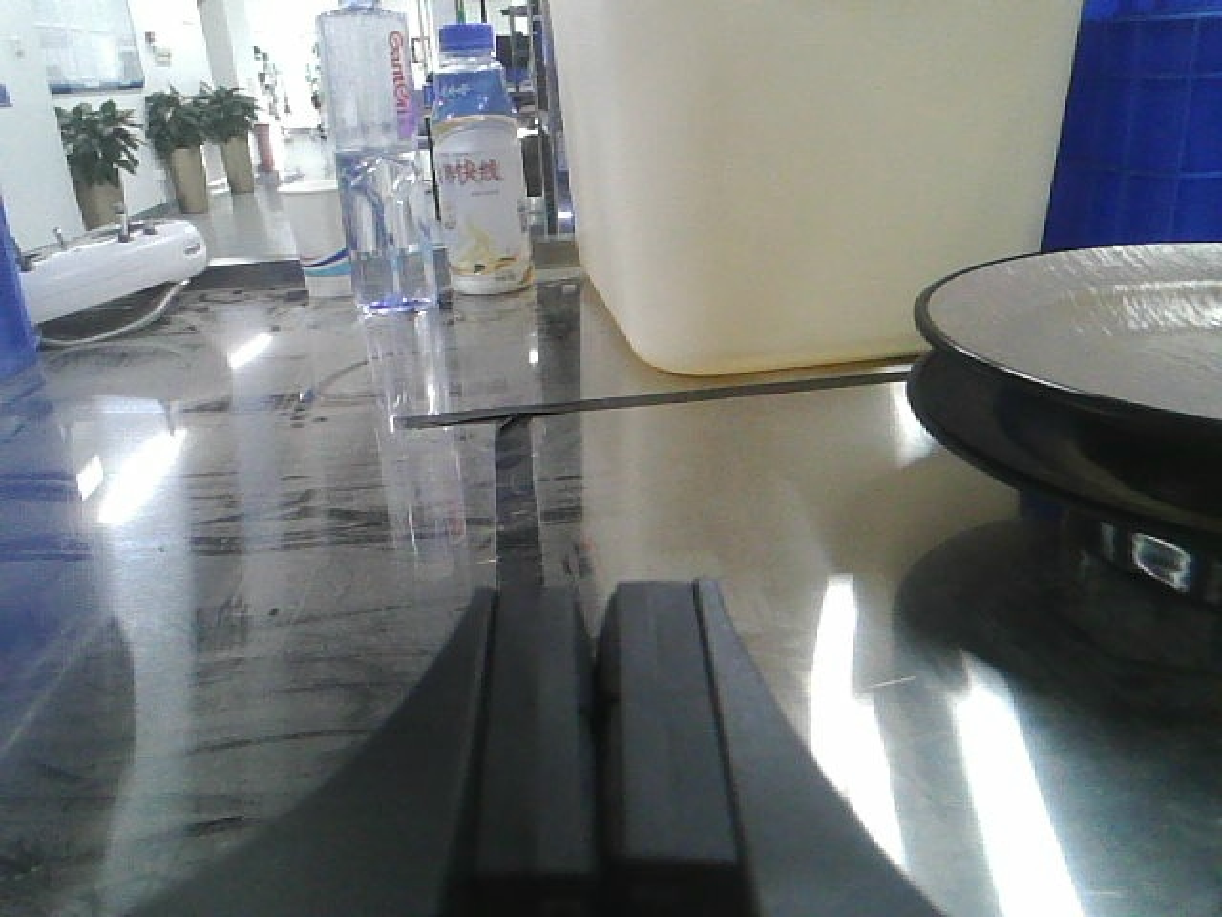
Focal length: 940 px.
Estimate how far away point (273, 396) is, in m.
0.528
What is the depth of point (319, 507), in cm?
39.2
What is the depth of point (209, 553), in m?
0.361
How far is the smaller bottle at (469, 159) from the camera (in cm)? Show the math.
Physical span: about 6.2 cm
Edges: (434, 164), (519, 154)
Apparent span = sqrt((519 - 434)^2 + (164 - 154)^2) = 86 px
Distance from the camera = focal length * physical span / apparent span = 940 * 6.2 / 86 = 67.8 cm
